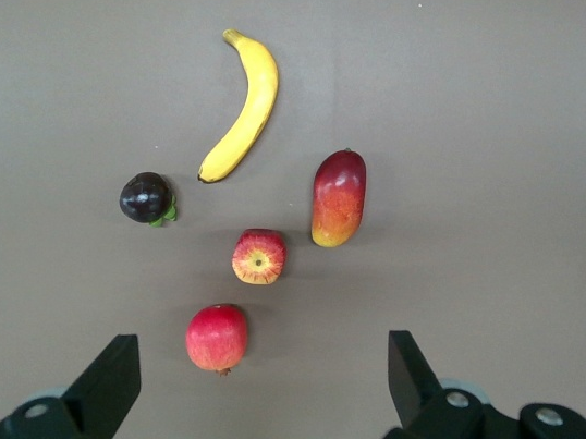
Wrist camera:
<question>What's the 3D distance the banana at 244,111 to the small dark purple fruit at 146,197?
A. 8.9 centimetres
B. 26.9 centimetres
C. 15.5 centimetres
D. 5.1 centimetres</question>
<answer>C</answer>
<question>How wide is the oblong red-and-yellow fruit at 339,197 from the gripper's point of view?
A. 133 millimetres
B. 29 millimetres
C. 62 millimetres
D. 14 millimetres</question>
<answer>C</answer>
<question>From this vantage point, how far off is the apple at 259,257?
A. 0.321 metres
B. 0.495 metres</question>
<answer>B</answer>
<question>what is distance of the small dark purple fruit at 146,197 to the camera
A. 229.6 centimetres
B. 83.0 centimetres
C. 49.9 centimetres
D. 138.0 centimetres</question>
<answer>C</answer>
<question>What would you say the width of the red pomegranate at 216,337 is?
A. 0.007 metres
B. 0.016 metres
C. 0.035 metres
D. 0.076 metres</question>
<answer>D</answer>
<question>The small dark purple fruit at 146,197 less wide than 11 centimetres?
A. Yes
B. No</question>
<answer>A</answer>
